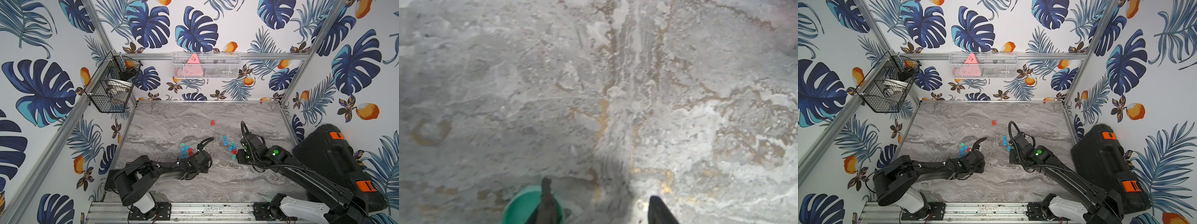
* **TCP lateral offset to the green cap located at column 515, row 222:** Left 36 mm.
